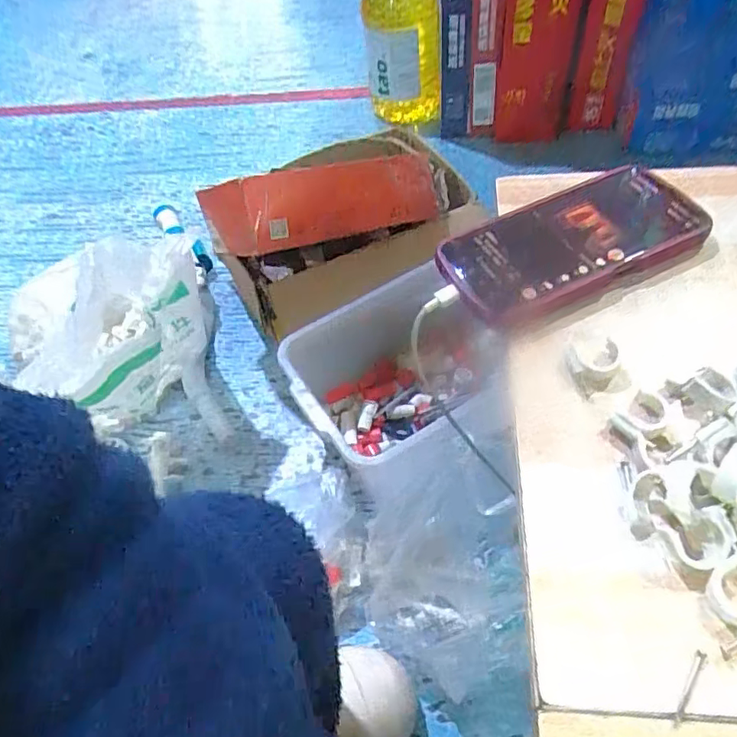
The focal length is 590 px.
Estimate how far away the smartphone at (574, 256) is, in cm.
37.7
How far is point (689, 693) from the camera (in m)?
0.234
